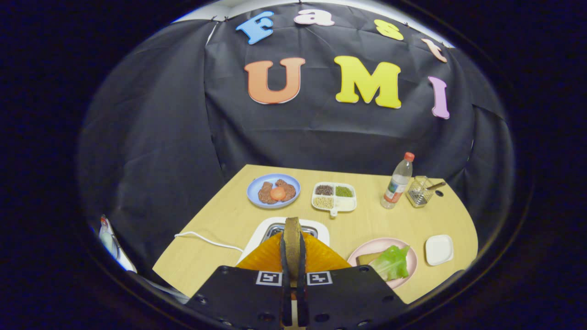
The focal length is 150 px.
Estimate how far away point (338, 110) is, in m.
0.665
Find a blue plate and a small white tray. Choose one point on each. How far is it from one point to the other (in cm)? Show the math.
Blue plate: at (269, 178), depth: about 61.4 cm
Small white tray: at (343, 203), depth: about 47.4 cm
Difference across the image: about 28.6 cm
Depth difference = 61.4 - 47.4 = 14.0 cm
Total distance = sqrt(difference across the image^2 + depth difference^2) = sqrt(28.6^2 + 14.0^2) = 31.8 cm
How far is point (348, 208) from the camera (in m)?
0.453
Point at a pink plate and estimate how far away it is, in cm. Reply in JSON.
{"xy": [376, 245], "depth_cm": 29.8}
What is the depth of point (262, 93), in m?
0.644
